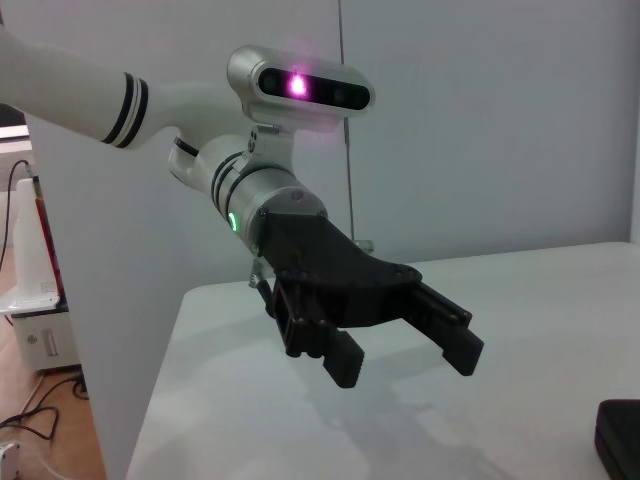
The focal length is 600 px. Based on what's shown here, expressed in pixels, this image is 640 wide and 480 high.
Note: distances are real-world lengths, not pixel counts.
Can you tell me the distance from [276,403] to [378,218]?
0.355 meters

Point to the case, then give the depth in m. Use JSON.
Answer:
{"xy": [620, 433], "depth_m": 0.380}

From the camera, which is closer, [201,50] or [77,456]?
[201,50]

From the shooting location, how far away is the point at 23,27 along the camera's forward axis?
66.3cm

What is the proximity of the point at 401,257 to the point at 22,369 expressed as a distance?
1.954m

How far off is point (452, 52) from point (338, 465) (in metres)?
0.512

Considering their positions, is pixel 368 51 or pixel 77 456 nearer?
pixel 368 51

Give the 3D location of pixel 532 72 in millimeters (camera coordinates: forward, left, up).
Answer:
(742, -250, 206)

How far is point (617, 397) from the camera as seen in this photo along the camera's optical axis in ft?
1.504

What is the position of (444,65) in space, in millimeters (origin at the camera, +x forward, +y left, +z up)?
(725, -140, 210)

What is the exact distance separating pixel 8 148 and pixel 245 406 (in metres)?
4.874

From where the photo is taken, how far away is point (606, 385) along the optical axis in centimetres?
47.5

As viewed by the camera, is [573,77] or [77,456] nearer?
[573,77]

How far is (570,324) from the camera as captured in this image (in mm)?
581

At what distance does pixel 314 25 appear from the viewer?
692 mm

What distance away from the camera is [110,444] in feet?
2.763

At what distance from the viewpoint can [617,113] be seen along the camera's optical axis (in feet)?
2.522

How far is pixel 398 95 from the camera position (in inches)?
28.73
